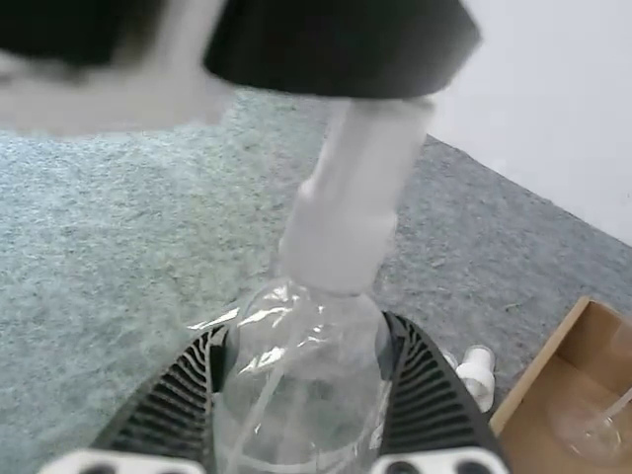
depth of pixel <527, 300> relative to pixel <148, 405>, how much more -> Estimated 26.2cm.
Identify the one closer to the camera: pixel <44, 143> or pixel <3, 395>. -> Pixel <3, 395>, by the look of it.
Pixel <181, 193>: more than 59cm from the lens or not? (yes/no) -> No
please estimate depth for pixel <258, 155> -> It's 39.8cm away.
